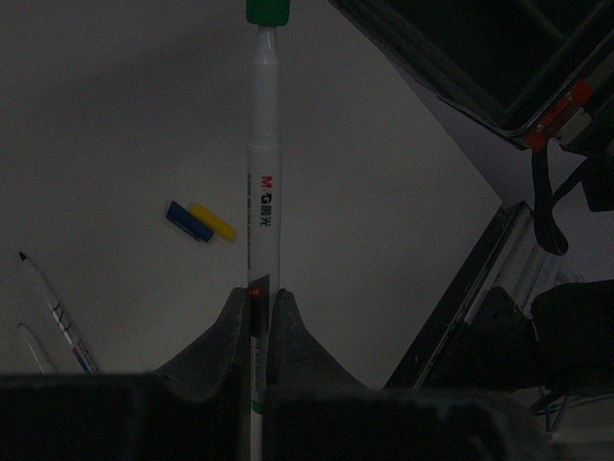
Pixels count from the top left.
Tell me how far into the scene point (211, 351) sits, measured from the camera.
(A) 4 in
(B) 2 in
A
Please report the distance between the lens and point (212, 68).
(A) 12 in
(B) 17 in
B
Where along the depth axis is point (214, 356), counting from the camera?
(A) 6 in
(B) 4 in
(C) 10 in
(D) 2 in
B
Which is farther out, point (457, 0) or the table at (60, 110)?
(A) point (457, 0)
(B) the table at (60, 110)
B
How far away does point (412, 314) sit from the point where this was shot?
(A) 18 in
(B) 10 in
A
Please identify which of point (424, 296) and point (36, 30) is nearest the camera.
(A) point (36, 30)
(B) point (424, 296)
A
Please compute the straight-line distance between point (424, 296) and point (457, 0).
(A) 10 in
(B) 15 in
B
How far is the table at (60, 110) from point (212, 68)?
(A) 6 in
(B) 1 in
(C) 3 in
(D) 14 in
A
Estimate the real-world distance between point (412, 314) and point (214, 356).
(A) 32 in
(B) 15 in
B
